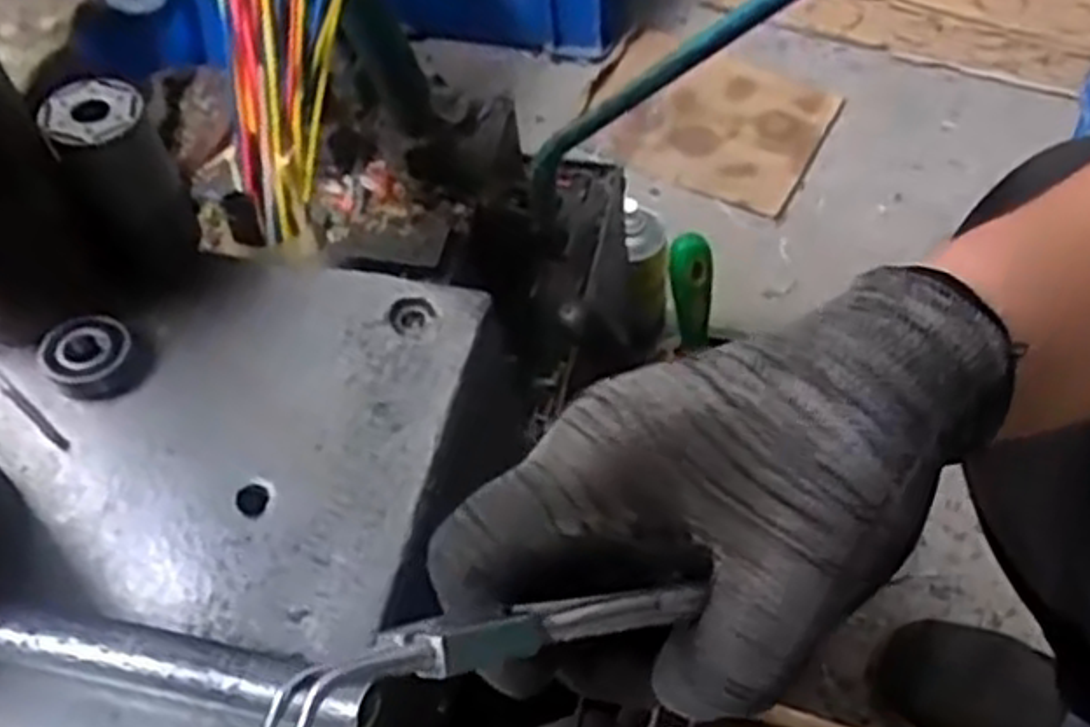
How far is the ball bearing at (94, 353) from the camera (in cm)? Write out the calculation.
Edges: (37, 358), (152, 358)
Actual size ≈ 4.7 cm
Size in the image = 152 − 37 = 115 px
Focal length ≈ 1110 px
Distance from the camera = focal length × actual size ÷ size in the image = 1110 × 4.7 ÷ 115 = 45.4 cm
